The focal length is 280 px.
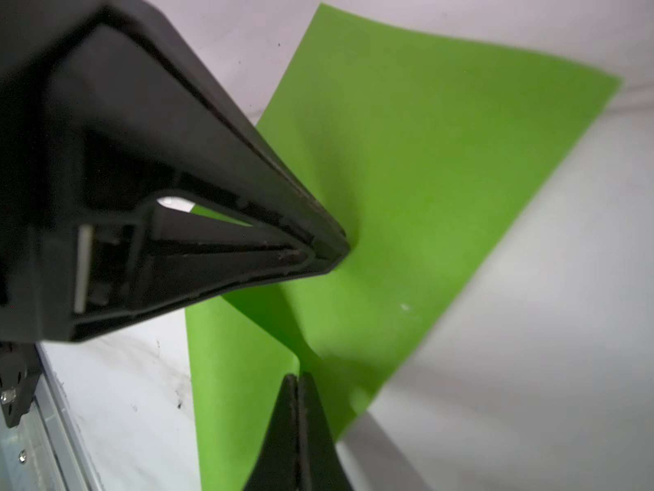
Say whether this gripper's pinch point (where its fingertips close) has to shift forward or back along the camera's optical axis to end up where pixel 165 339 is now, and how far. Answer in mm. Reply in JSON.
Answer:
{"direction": "forward", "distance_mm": 44}

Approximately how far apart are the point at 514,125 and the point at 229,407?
13.8cm

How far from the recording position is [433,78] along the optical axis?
0.285ft

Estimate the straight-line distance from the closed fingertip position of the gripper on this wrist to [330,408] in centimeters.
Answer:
1.6

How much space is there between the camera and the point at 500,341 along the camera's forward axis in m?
0.082

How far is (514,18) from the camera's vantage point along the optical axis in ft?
0.258

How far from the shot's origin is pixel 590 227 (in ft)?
0.241

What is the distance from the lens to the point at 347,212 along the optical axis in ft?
0.325

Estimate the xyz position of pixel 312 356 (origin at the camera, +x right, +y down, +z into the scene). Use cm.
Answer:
(-0.6, 3.8, 10.3)

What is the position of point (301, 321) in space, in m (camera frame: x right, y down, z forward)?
(-0.010, 0.027, 0.105)

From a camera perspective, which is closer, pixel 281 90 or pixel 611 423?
pixel 611 423

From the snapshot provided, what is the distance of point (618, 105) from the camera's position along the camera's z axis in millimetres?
71

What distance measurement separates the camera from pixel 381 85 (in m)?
0.094

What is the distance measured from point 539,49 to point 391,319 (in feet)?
0.263

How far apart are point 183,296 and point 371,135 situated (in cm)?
7.7

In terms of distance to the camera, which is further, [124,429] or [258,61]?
[124,429]

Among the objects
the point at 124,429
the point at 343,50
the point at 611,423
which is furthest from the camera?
the point at 124,429

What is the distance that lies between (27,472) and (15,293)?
0.303 m

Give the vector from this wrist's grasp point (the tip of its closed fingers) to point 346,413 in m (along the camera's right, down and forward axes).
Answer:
(0.019, 0.007, 0.002)

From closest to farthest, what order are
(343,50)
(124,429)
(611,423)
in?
(611,423)
(343,50)
(124,429)

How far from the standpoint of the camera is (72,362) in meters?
0.183

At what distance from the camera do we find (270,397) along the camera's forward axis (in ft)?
0.356

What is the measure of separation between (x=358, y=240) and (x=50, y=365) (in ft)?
0.890

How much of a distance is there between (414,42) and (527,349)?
3.55 inches

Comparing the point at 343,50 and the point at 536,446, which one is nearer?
the point at 536,446

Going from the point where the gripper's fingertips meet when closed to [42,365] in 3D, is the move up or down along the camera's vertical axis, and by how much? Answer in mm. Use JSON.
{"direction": "down", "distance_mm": 49}

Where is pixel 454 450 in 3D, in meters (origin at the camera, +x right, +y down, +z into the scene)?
(0.036, 0.055, 0.087)
